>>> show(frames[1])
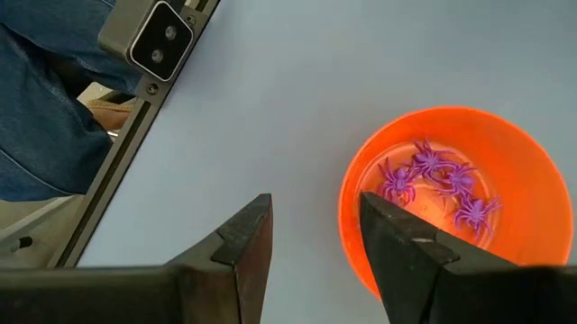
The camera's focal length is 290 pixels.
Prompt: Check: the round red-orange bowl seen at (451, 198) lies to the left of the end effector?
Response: no

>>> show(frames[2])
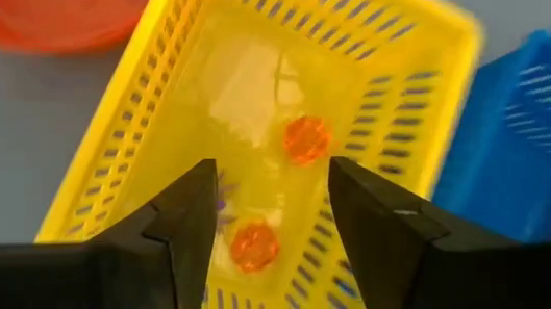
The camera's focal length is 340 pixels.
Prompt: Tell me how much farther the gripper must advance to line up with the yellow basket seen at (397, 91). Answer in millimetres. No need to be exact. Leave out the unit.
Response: 47

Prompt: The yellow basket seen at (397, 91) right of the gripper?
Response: yes

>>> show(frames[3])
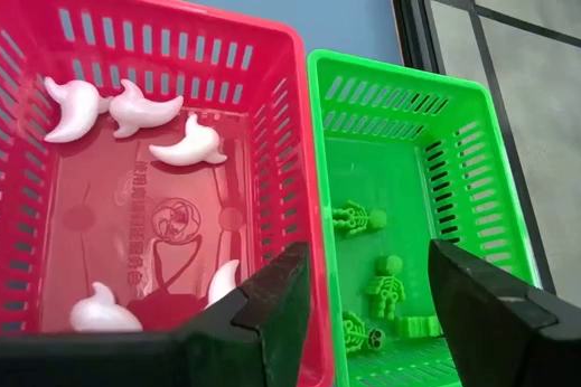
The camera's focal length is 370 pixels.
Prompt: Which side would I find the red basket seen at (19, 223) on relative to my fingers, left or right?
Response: left

